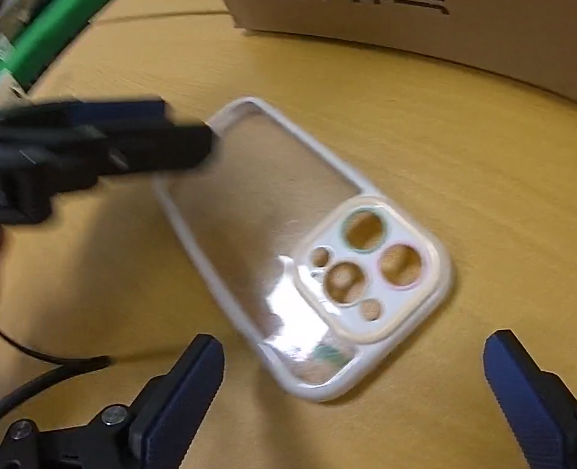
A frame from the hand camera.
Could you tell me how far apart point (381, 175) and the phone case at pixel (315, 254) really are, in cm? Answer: Roughly 4.4 centimeters in a straight line.
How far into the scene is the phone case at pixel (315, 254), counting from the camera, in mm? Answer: 144 millimeters or so.
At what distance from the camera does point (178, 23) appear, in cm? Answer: 30.9 centimeters or so.
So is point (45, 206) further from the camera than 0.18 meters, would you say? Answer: no
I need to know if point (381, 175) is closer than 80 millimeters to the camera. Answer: no
